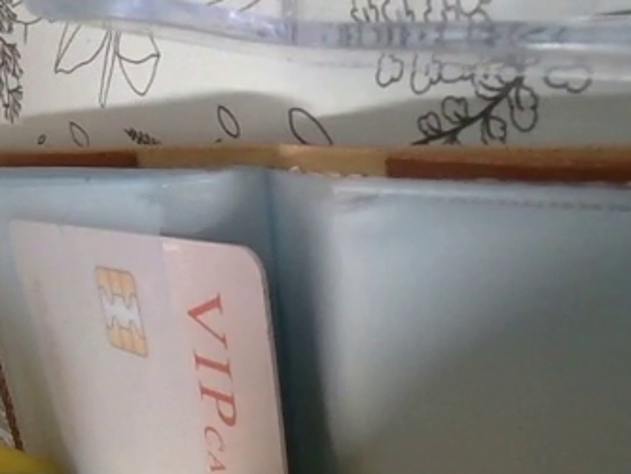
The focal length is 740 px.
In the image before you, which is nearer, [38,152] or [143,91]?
[143,91]

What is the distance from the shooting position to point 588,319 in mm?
66

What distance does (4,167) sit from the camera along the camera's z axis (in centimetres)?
12.9

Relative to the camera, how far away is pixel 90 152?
11.4 centimetres

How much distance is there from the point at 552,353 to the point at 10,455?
3.70 inches

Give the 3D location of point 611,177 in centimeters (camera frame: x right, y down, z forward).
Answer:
(2.4, -0.5, 6.2)

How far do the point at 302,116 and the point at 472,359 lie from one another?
0.105 feet

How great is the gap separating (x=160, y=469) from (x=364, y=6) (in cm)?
6.4

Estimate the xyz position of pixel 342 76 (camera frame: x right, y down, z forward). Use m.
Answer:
(0.003, -0.016, 0.078)

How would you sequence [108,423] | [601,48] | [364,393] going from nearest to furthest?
[601,48]
[364,393]
[108,423]

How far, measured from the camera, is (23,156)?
0.418 feet

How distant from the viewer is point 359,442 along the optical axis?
0.083 meters

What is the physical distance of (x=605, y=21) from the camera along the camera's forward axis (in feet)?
0.198

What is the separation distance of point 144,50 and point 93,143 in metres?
0.020

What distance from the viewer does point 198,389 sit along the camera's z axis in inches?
3.41

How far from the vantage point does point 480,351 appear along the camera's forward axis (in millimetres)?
72

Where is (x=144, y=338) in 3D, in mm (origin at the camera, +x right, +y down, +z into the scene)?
(-22, 13, 92)

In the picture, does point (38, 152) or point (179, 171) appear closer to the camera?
point (179, 171)

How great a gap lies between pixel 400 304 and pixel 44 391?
71mm

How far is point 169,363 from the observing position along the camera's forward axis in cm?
8.9

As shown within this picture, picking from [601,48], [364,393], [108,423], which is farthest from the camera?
[108,423]

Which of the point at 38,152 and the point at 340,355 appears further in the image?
the point at 38,152

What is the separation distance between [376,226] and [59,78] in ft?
0.210
